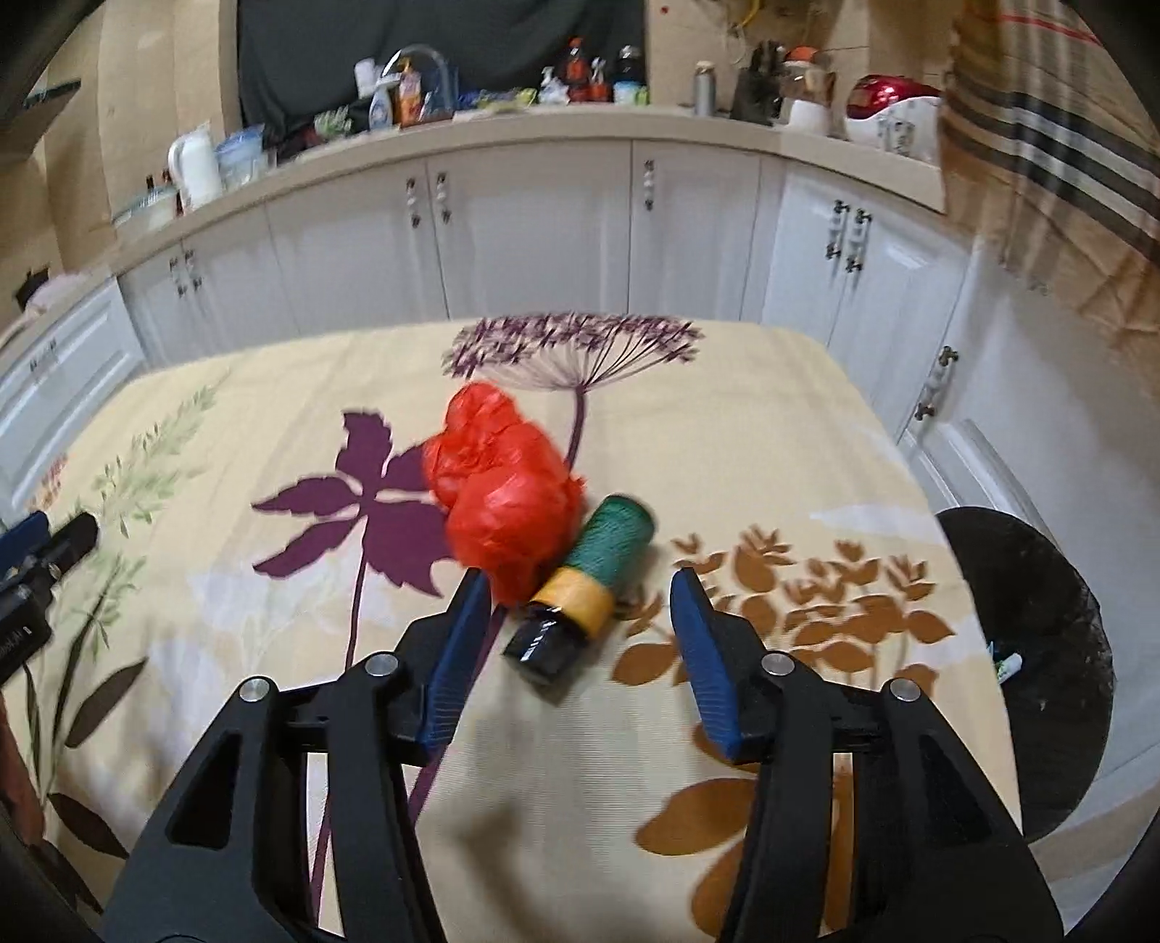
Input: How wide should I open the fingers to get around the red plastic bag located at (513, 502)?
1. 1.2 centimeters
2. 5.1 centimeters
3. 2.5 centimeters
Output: 2
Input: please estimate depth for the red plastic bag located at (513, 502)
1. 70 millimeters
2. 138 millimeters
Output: 2
